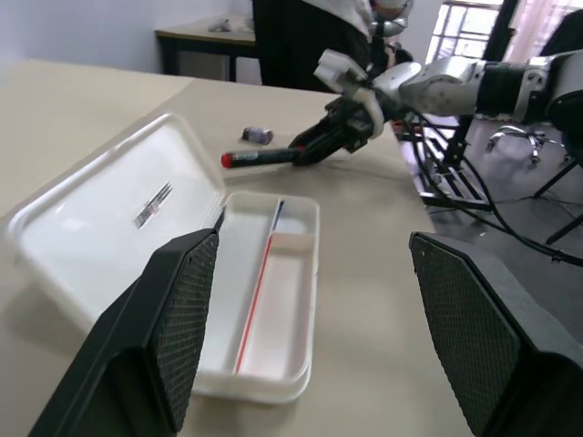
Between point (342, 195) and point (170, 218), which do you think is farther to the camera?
point (342, 195)

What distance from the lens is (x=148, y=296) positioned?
0.213ft

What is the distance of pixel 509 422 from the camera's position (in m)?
0.064

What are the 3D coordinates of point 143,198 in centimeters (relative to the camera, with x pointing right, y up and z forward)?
(-9.9, 1.5, 23.9)

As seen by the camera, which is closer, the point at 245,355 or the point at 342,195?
the point at 245,355

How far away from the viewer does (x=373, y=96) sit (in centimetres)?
39.5

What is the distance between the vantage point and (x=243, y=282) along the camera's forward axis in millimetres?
272

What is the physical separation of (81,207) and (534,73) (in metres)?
0.416

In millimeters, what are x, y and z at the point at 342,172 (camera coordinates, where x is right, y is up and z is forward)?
(62, 60, 443)

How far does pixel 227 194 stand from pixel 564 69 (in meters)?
0.353

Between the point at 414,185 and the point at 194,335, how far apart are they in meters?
0.395

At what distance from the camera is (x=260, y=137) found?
0.497 m

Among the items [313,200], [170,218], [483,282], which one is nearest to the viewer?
[483,282]

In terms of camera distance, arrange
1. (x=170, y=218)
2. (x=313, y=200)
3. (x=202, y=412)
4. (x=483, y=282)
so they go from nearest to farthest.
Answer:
(x=483, y=282)
(x=202, y=412)
(x=170, y=218)
(x=313, y=200)

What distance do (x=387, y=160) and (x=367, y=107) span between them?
112 mm

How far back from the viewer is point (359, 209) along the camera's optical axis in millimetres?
372

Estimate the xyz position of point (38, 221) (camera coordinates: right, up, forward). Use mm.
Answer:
(-120, 0, 169)

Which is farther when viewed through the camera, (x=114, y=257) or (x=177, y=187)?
(x=177, y=187)

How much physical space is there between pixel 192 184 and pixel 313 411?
19.4cm

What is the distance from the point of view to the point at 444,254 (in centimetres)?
8.3

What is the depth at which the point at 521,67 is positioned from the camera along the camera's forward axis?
36.6cm

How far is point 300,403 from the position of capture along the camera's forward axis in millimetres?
192

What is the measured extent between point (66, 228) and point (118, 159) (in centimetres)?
6.4
